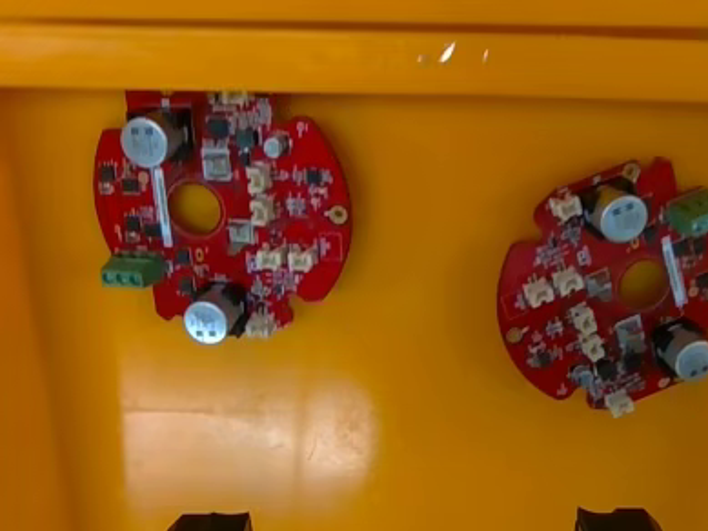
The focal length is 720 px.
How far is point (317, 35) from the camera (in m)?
0.17
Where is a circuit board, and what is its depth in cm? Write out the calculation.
Position in the image: (563, 313)
Edges: (533, 384), (690, 191)
Size in pixels = √((690 − 533)² + (384 − 191)²) = 249 px
True size ≈ 8.8 cm
Distance from the camera = focal length × true size ÷ size in pixels = 720 × 8.8 ÷ 249 = 25.4 cm
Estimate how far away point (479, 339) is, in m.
0.27
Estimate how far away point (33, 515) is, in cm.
26.8
